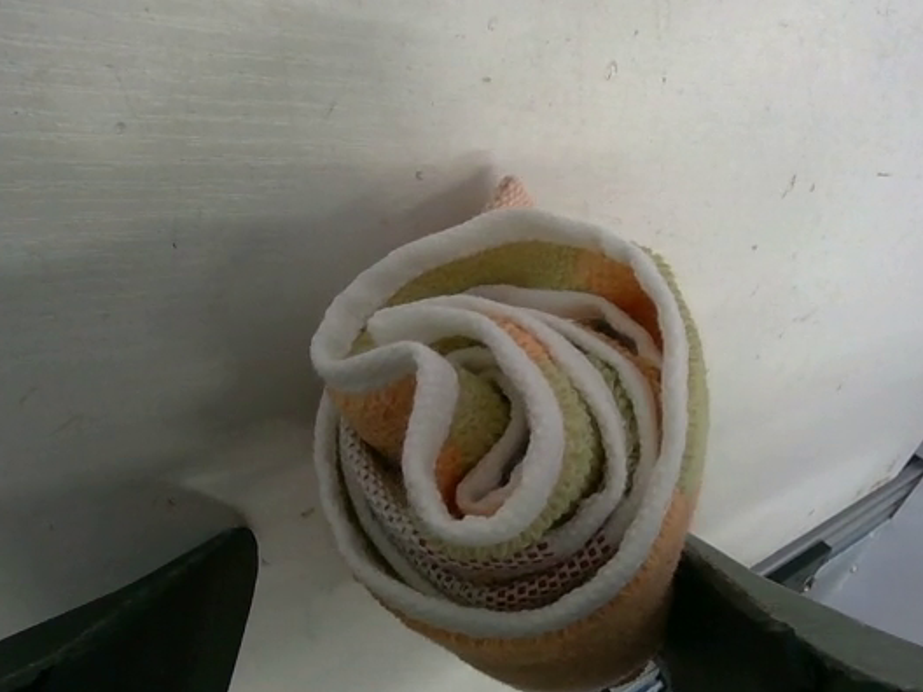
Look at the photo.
Measure the gap from the fingertips to the towel near [511, 423].
Options: 1.4 inches | 2.3 inches | 0.9 inches | 3.8 inches
2.3 inches
